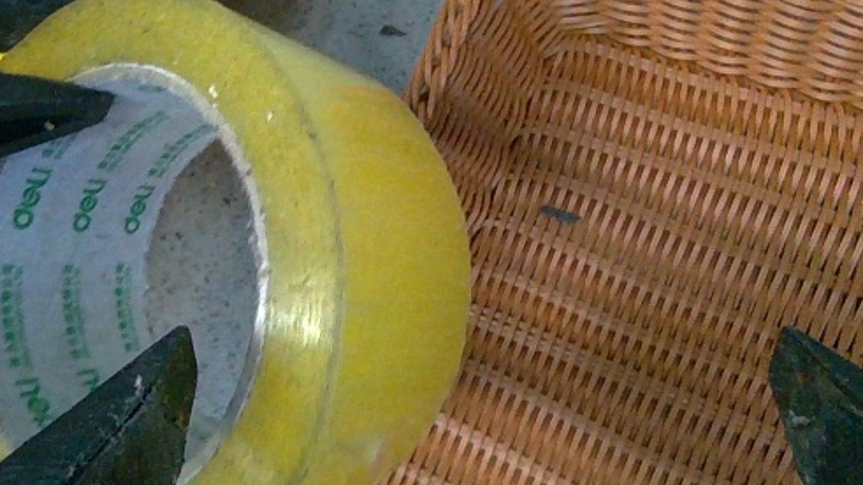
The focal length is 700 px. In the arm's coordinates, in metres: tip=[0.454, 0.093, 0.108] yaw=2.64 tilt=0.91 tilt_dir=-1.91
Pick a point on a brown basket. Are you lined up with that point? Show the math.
Brown basket: at (696, 111)
Spot straight below the gripper: (524, 421)
Gap right in the picture ~ 0.078 m
Gap up in the picture ~ 0.124 m
Picture right, in the arm's axes = (cos(yaw), sin(yaw)) = (cos(2.64), sin(2.64)) = (-0.877, 0.481)
Picture up, in the arm's axes = (-sin(yaw), cos(yaw)) = (-0.481, -0.877)
Move = gap right * picture right + gap up * picture up = 0.078 * (-0.877, 0.481) + 0.124 * (-0.481, -0.877) = (-0.128, -0.071) m
Goal = tip + move = (0.454, 0.093) + (-0.128, -0.071) = (0.326, 0.022) m
Distance to move = sqrt((-0.128)**2 + (-0.071)**2) = 0.146 m
Lined up (within 0.02 m)? 0.146 >= 0.02, so no
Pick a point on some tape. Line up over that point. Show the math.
Tape: at (259, 199)
Spot straight below the gripper: (524, 421)
Gap right in the picture ~ -0.032 m
Gap up in the picture ~ 0.023 m
Picture right, in the arm's axes = (cos(yaw), sin(yaw)) = (cos(2.64), sin(2.64)) = (-0.877, 0.481)
Picture up, in the arm's axes = (-sin(yaw), cos(yaw)) = (-0.481, -0.877)
Move = gap right * picture right + gap up * picture up = -0.032 * (-0.877, 0.481) + 0.023 * (-0.481, -0.877) = (0.017, -0.036) m
Goal = tip + move = (0.454, 0.093) + (0.017, -0.036) = (0.471, 0.057) m
Distance to move = sqrt(0.017**2 + (-0.036)**2) = 0.040 m
Already lined up (within 0.02 m)? 0.040 >= 0.02, so no
